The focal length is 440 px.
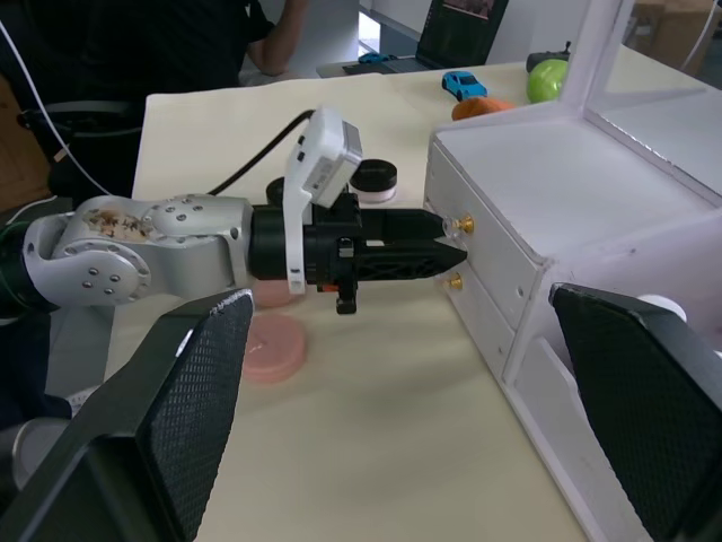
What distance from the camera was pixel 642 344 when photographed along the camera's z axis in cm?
7.1

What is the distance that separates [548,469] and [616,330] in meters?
0.215

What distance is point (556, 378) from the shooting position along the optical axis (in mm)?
244

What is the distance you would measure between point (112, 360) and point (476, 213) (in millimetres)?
274

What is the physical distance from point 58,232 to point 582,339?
29.4 centimetres

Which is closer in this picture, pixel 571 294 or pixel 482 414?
pixel 571 294

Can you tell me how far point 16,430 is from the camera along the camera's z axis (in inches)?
13.37

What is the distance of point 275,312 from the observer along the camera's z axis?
35.7 cm

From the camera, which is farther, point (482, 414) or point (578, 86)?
point (578, 86)

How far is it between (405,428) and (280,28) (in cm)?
120.5

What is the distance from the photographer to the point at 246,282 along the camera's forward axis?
28.6 cm

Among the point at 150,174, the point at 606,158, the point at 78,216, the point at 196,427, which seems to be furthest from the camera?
the point at 150,174

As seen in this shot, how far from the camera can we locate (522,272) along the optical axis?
0.820 ft

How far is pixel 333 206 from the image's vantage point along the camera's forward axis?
0.280 m

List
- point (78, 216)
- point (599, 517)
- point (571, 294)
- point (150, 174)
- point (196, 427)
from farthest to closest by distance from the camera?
point (150, 174) → point (78, 216) → point (599, 517) → point (571, 294) → point (196, 427)

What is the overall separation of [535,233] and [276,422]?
196mm

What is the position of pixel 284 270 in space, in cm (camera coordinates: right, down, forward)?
(-4.9, 0.2, 28.0)

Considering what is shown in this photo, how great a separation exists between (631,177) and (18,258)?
1.249ft

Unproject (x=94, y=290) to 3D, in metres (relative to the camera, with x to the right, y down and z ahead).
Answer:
(-0.160, 0.014, 0.262)

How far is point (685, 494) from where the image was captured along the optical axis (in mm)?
63

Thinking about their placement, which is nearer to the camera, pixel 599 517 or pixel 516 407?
pixel 599 517

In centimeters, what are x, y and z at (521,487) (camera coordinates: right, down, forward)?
(9.4, 12.9, 25.7)

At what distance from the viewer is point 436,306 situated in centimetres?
36.2
